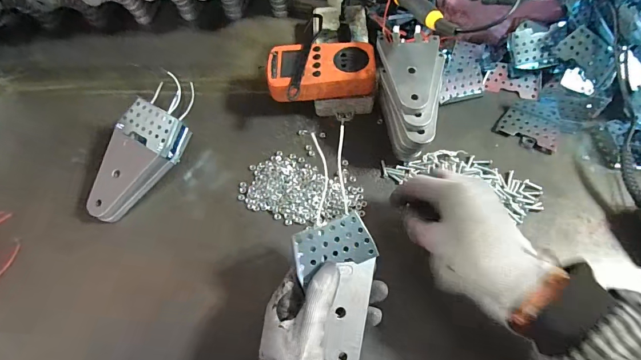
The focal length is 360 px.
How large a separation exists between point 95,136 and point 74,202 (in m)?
0.095

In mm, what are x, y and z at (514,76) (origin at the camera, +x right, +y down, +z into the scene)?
(266, -142, 477)

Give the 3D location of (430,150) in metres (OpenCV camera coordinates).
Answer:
(0.134, -0.036, 0.430)

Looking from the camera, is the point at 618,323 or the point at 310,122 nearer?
the point at 618,323

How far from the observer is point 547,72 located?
0.467 metres

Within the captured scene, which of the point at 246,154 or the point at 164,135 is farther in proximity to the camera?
the point at 246,154

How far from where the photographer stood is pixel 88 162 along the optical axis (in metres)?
0.459

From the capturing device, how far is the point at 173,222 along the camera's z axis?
0.413 m

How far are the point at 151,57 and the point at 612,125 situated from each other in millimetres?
640

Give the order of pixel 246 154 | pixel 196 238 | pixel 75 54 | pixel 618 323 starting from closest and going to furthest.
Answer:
1. pixel 618 323
2. pixel 196 238
3. pixel 246 154
4. pixel 75 54

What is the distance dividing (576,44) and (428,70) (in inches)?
8.83

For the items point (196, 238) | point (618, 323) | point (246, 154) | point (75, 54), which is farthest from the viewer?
point (75, 54)

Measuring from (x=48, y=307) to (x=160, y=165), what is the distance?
0.589ft

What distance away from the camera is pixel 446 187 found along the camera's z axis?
28.9cm

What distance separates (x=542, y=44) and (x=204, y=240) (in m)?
0.492

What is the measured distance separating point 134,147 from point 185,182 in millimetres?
67

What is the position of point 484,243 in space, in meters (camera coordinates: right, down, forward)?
(0.125, 0.048, 0.271)

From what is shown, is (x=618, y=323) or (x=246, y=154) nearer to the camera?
(x=618, y=323)

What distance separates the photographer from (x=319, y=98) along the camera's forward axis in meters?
0.430

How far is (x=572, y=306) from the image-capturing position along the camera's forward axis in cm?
26.6

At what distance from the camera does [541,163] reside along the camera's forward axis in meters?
0.423

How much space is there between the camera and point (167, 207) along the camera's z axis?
421 millimetres

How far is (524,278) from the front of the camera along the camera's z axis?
25.8 centimetres
